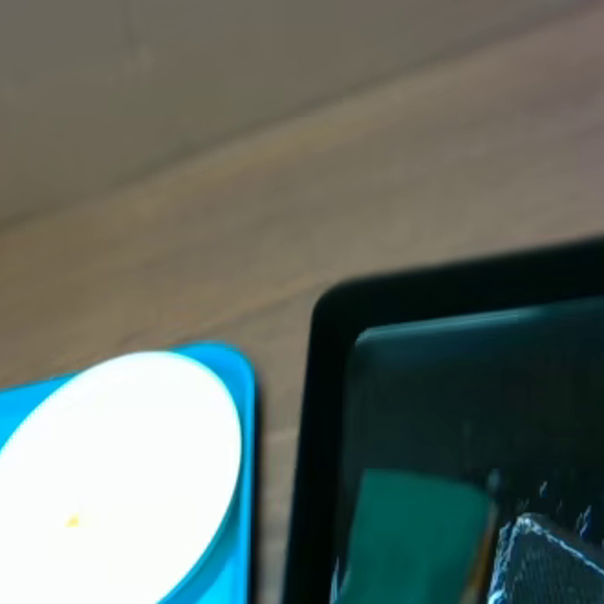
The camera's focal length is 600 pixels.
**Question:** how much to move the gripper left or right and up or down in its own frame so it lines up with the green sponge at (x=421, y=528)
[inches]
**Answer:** right 3.4; down 4.4

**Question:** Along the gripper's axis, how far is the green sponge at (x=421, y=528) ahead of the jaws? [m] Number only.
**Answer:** 0.123

